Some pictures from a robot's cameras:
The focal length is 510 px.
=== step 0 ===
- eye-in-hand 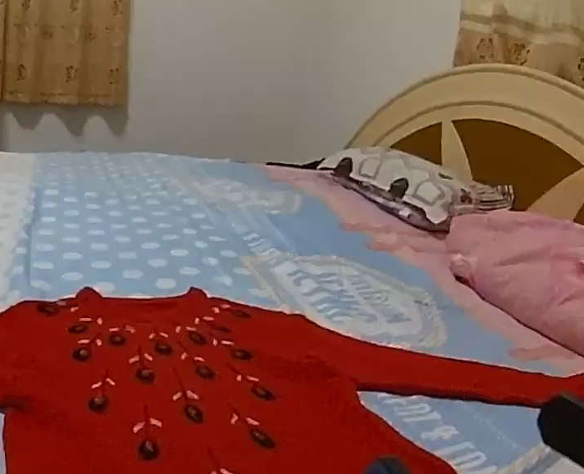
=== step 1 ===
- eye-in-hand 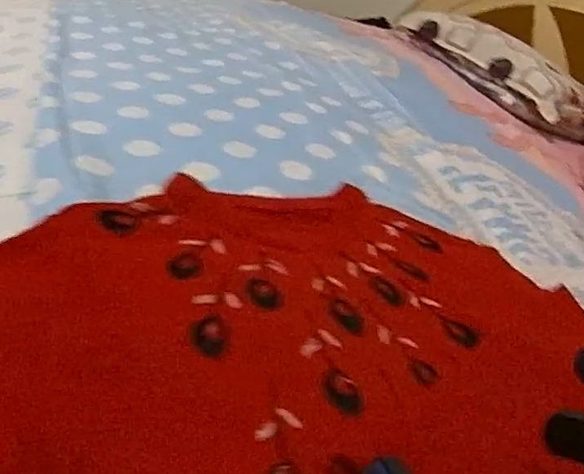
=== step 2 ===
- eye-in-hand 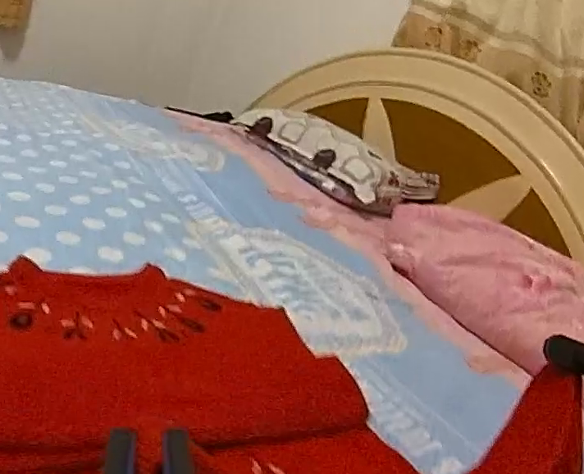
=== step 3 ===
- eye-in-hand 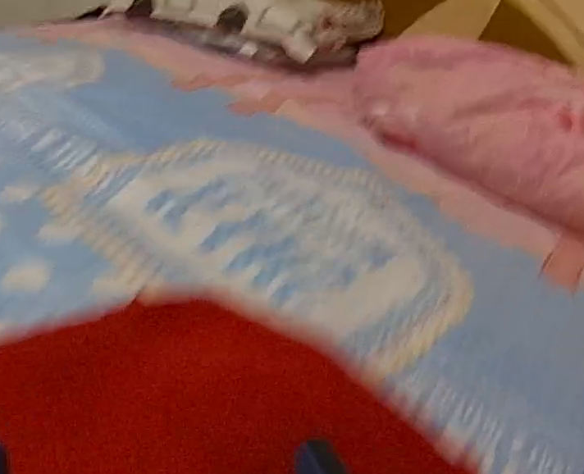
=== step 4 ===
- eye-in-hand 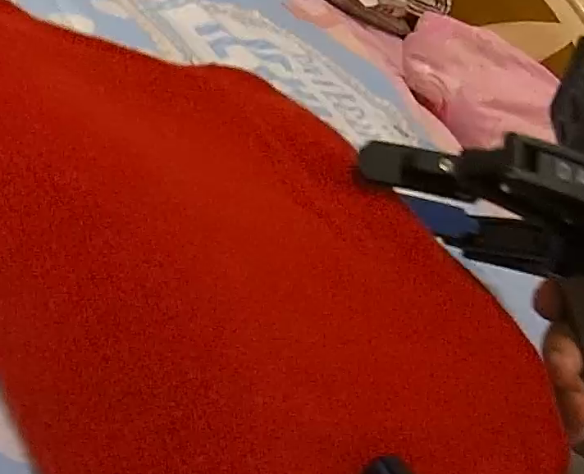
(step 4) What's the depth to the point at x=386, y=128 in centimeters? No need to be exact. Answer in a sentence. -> Seen from the camera, the point at x=386, y=128 lies at a depth of 50 centimeters.
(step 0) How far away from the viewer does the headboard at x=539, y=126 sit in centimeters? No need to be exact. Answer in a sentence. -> The headboard at x=539, y=126 appears at a camera distance of 137 centimeters.
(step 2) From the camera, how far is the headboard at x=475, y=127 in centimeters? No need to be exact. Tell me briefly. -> The headboard at x=475, y=127 sits 144 centimeters from the camera.
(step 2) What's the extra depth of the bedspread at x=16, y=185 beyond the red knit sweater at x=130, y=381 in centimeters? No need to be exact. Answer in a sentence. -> Measured from the camera, the bedspread at x=16, y=185 sits behind the red knit sweater at x=130, y=381 by 26 centimeters.
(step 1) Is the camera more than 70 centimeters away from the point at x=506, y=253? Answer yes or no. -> No.
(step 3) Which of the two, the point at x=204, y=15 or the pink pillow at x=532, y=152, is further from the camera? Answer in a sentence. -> Comparing the pink pillow at x=532, y=152 and the point at x=204, y=15, the more distant object is the point at x=204, y=15.
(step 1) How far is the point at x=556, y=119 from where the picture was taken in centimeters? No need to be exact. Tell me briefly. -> The point at x=556, y=119 sits 103 centimeters from the camera.
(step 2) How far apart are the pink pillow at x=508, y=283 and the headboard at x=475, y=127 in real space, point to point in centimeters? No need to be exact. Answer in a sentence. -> The segment joining the pink pillow at x=508, y=283 and the headboard at x=475, y=127 has a length of 68 centimeters.
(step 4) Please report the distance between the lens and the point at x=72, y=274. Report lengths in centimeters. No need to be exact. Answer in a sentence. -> The distance between the lens and the point at x=72, y=274 is 11 centimeters.
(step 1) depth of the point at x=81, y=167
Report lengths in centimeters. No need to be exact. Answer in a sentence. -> The distance from the camera to the point at x=81, y=167 is 36 centimeters.
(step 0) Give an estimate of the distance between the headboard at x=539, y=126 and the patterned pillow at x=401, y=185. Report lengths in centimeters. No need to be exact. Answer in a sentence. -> The real-world distance between the headboard at x=539, y=126 and the patterned pillow at x=401, y=185 is approximately 49 centimeters.
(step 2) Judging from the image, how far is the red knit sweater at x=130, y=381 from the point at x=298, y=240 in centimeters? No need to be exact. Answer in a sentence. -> In the real scene, the red knit sweater at x=130, y=381 and the point at x=298, y=240 are separated by 59 centimeters, point to point.
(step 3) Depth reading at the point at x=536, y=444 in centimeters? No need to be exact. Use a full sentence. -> The distance between the camera and the point at x=536, y=444 comes out to 27 centimeters.
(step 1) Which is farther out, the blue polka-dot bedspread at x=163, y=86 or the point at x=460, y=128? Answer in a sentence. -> Out of the blue polka-dot bedspread at x=163, y=86 and the point at x=460, y=128, the one further from the camera is the point at x=460, y=128.
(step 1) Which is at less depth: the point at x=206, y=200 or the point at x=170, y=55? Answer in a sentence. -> In the comparison between the point at x=206, y=200 and the point at x=170, y=55, the closer to the camera is the point at x=206, y=200.
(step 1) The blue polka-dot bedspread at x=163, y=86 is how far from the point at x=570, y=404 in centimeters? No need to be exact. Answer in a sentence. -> As the crow flies, the point at x=570, y=404 to the blue polka-dot bedspread at x=163, y=86 is 51 centimeters.
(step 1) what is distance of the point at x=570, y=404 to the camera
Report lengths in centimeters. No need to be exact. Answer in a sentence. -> The camera sees the point at x=570, y=404 at a depth of 30 centimeters.
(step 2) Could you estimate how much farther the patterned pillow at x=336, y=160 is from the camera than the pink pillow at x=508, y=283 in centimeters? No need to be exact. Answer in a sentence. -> The additional distance from the camera to the patterned pillow at x=336, y=160, beyond the pink pillow at x=508, y=283, is 48 centimeters.
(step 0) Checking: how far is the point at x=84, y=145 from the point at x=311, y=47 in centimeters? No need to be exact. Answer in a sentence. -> From the point at x=84, y=145 to the point at x=311, y=47 it is 132 centimeters.
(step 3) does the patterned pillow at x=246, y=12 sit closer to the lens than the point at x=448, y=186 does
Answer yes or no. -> No.
